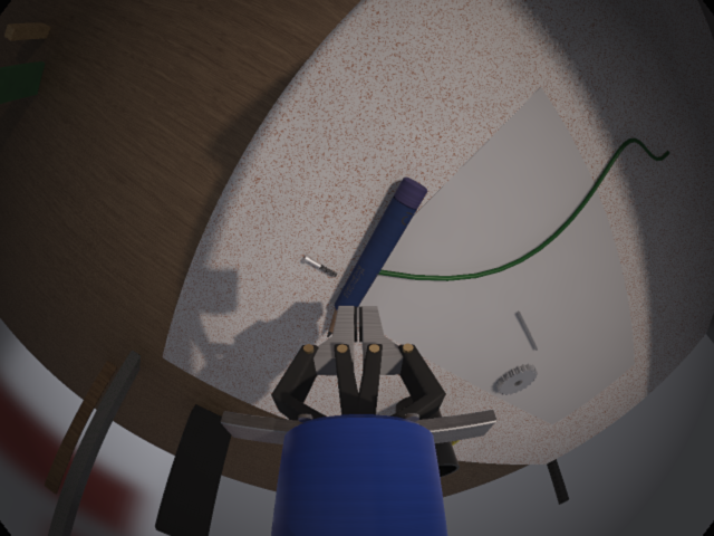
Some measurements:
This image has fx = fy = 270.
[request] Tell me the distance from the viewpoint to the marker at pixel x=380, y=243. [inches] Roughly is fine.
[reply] 7
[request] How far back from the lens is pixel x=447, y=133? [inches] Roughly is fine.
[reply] 6
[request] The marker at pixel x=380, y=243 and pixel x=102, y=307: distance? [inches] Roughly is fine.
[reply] 68
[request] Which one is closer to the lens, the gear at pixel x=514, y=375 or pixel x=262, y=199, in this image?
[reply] pixel x=262, y=199
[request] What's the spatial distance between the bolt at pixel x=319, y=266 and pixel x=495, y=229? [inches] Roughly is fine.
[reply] 5
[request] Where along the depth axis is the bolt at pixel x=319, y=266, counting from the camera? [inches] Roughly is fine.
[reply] 8
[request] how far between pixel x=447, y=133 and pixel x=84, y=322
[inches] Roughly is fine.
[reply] 86
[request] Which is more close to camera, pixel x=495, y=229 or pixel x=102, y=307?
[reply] pixel x=495, y=229
